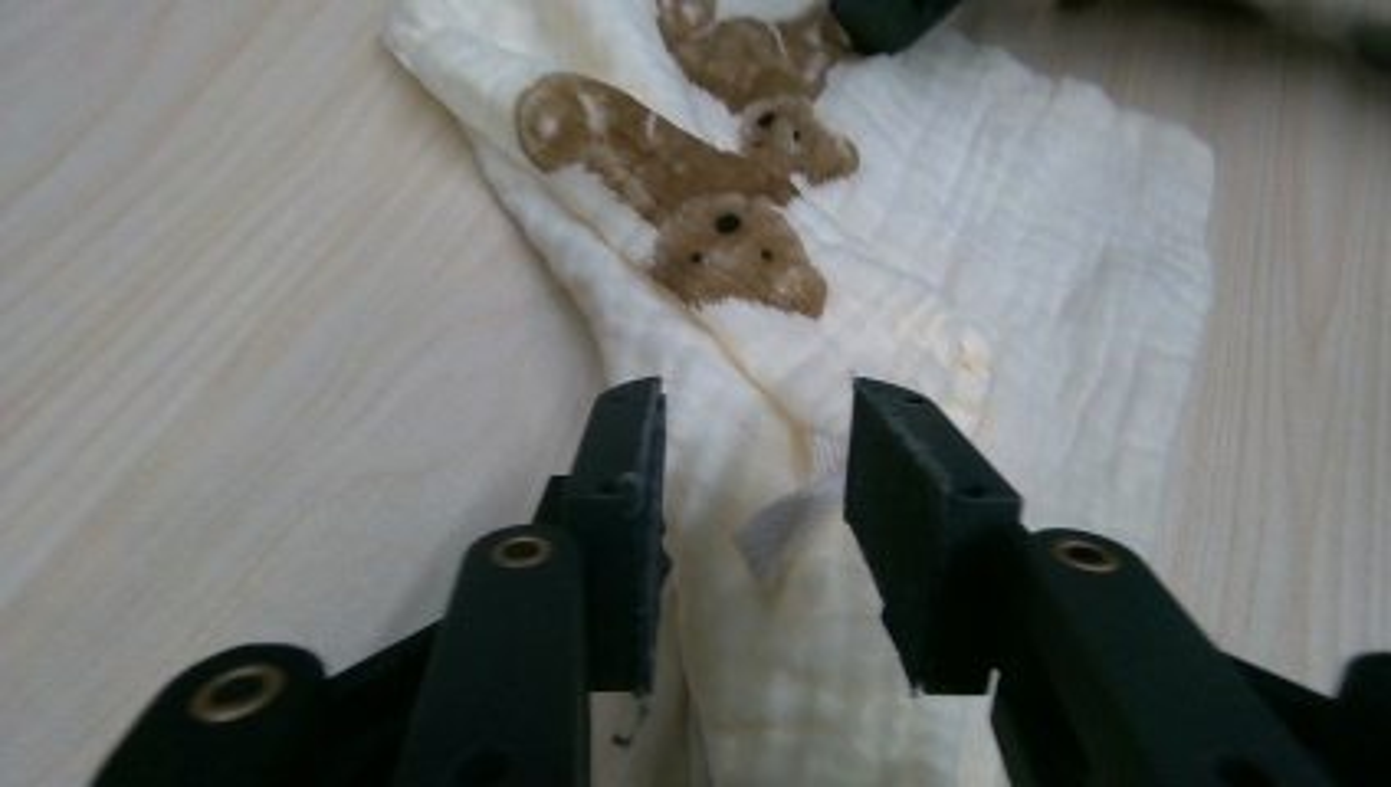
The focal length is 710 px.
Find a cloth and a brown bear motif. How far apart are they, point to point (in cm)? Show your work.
Cloth: pixel (815, 218), depth ≈ 16.3 cm
Brown bear motif: pixel (733, 254), depth ≈ 13.9 cm
Difference in the image plane ≈ 2.4 cm
Depth difference = 16.3 − 13.9 = 2.4 cm
Straight-line distance = √(difference in the image plane² + depth difference²) = √(2.4² + 2.4²) = 3.4 cm
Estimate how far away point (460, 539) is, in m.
0.134
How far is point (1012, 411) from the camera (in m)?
0.161
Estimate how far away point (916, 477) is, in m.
0.080
